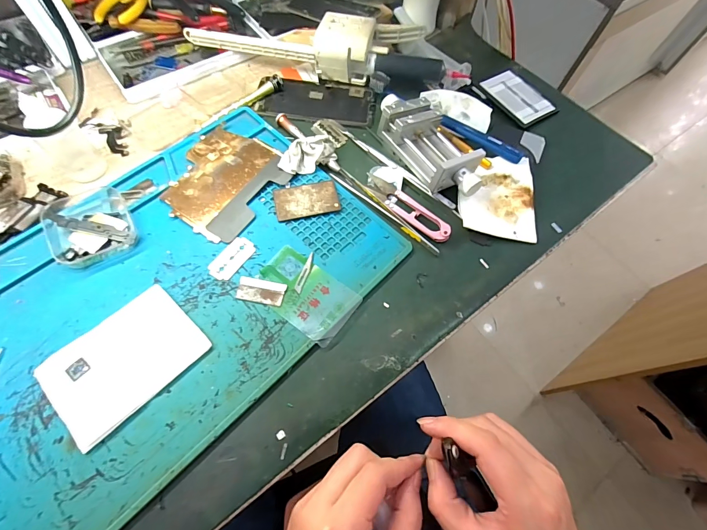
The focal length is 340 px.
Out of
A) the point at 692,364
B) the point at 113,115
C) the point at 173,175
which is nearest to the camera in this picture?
the point at 173,175

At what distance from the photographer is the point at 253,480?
23.0cm

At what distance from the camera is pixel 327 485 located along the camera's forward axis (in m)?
0.227

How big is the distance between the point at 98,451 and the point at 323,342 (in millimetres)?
168

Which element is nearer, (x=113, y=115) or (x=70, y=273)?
(x=70, y=273)

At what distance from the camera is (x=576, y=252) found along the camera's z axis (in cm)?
119.1

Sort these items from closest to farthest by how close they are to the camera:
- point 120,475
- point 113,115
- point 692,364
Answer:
1. point 120,475
2. point 113,115
3. point 692,364

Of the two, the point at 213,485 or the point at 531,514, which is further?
the point at 213,485

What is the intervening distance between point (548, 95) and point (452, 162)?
0.634ft

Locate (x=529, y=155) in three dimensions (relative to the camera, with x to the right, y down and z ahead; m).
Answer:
(0.187, -0.117, 0.364)

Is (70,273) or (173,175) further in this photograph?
(173,175)

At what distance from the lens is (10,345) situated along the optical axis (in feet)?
0.854

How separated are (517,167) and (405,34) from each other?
209 mm

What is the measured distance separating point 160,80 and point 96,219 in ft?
0.625

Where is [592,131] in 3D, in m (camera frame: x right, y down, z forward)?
(0.272, -0.151, 0.388)

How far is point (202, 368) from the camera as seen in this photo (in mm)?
259

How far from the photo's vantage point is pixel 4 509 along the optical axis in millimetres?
215

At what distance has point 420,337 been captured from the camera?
28.0 centimetres

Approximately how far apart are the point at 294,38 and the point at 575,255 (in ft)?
3.835

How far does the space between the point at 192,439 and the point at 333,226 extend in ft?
0.661

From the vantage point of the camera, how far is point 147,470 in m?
0.229

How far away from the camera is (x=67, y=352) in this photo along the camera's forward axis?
0.832 feet

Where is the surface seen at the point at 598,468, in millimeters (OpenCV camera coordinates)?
(680, 564, 949)
